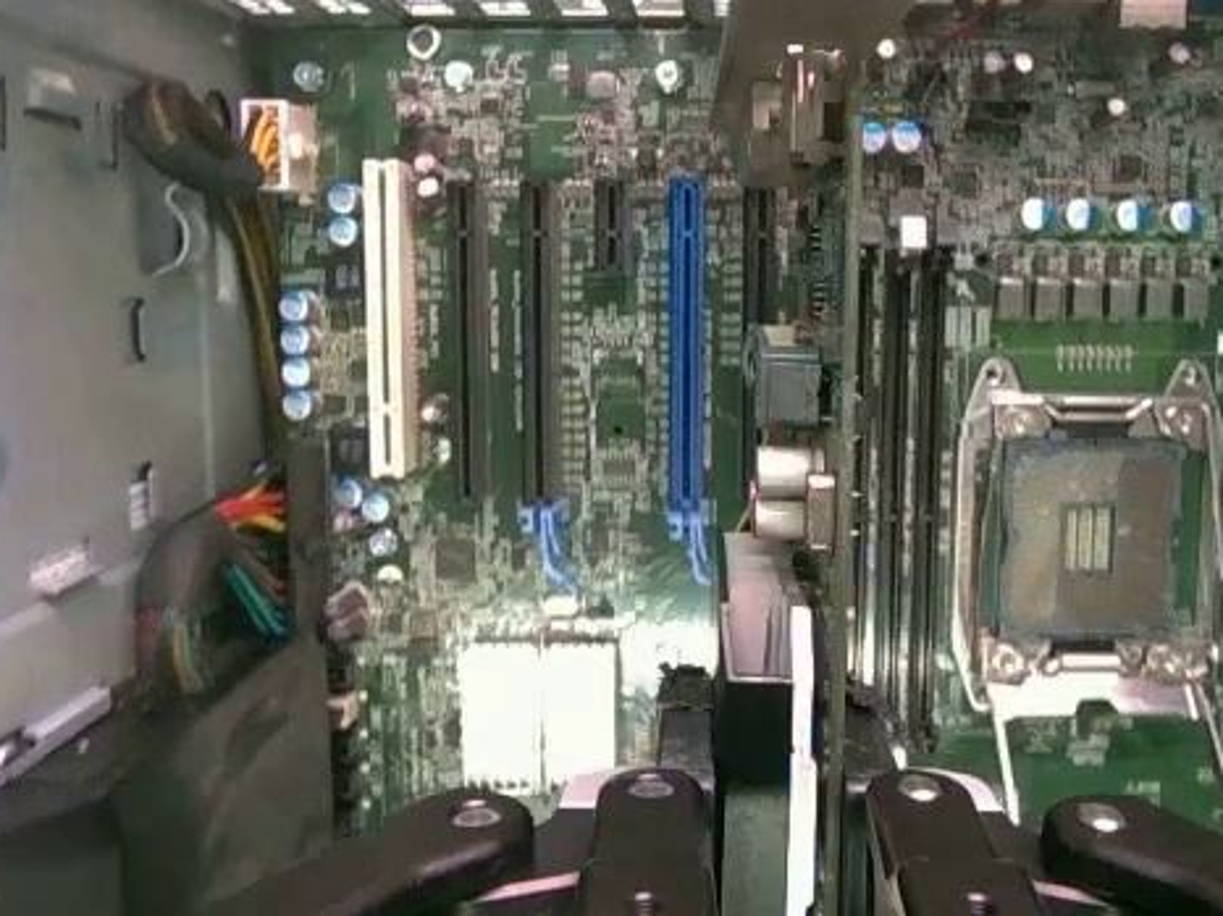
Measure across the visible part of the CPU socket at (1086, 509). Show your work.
Physical size: about 8.6 cm
Opposite edges: (1086, 395), (1086, 696)
Size in the image = 696 - 395 = 301 px
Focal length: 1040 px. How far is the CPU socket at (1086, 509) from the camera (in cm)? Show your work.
Depth = focal length * physical size / size in the image = 1040 * 8.6 / 301 = 29.7 cm
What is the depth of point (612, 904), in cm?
8.3
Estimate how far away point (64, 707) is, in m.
0.208
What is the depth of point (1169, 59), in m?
0.281
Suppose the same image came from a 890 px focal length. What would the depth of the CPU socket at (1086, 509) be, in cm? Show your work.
Depth = focal length * physical size / size in the image = 890 * 8.6 / 301 = 25.4 cm
